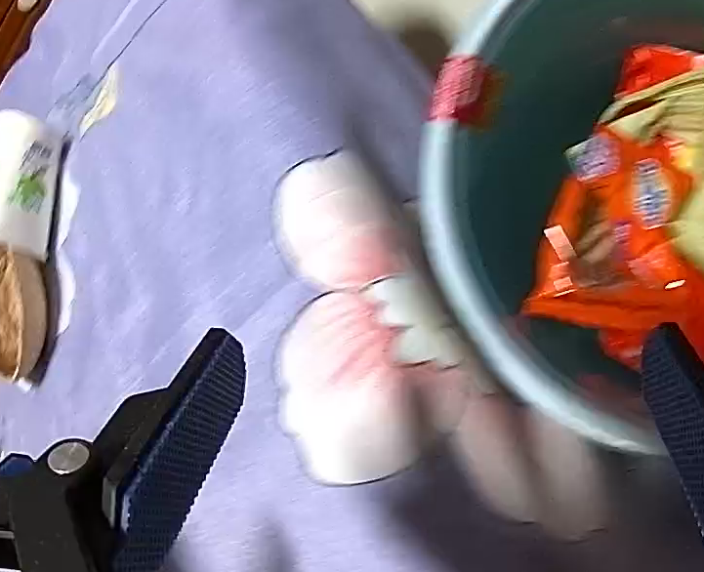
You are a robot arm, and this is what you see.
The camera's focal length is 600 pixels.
the orange wrapper located at x=649, y=233 camera distance ... 264 millimeters.
farther one between the teal trash bin located at x=549, y=17 and point x=571, y=98 ... Point x=571, y=98.
sensor-to-point x=631, y=96 distance ... 289 millimeters.
camera range to point x=568, y=551 ... 166 millimeters.
closest to lens, point x=657, y=450 or point x=2, y=456 ... Point x=657, y=450.
